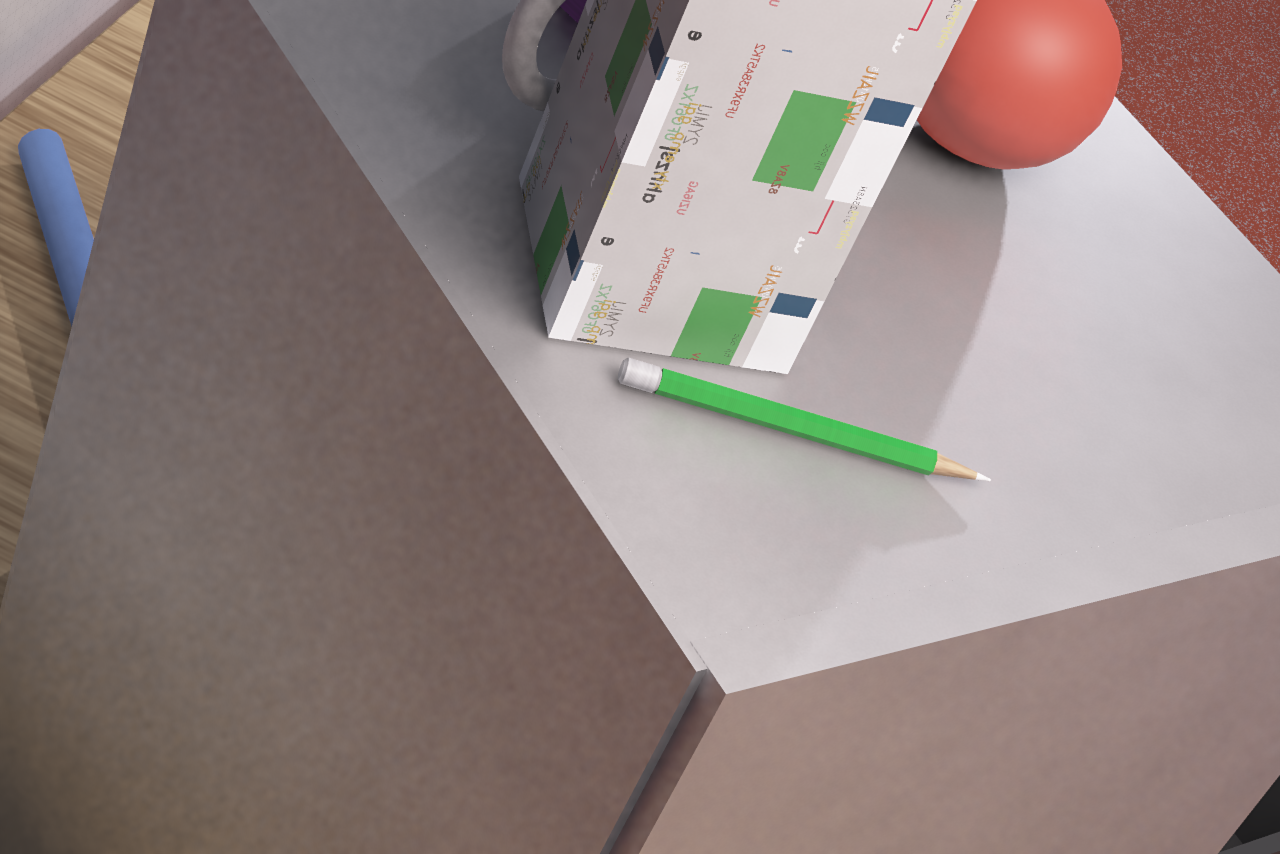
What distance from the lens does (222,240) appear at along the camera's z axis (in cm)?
81.3

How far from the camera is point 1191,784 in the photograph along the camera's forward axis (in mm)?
854

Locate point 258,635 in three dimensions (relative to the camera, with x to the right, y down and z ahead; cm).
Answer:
(-12.5, 6.8, 83.1)

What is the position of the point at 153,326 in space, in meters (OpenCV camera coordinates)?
(-0.165, -0.034, 0.864)

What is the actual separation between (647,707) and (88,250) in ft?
2.593

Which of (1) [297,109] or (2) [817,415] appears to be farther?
(1) [297,109]

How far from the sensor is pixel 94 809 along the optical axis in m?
0.968

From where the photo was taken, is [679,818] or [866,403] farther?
[866,403]

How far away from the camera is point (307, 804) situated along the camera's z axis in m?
0.819

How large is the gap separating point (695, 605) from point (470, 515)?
0.089 meters

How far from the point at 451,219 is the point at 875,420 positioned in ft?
0.442

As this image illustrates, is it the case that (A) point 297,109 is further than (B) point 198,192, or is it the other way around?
(B) point 198,192

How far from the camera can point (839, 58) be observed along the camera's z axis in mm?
653

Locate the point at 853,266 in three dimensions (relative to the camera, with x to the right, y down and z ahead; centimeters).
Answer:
(6.6, -4.9, 78.2)

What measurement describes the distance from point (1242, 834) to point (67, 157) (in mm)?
733

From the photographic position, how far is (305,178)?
2.501 feet

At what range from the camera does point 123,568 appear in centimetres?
91.4

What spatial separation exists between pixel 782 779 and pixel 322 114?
0.237 metres

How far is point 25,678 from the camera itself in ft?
3.305

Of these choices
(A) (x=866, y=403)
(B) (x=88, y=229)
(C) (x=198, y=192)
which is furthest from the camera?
(B) (x=88, y=229)

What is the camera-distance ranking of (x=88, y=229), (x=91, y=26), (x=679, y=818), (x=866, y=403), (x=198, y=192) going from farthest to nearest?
(x=91, y=26) → (x=88, y=229) → (x=198, y=192) → (x=866, y=403) → (x=679, y=818)

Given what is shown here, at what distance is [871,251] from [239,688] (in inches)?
10.09

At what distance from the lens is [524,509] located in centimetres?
68.8
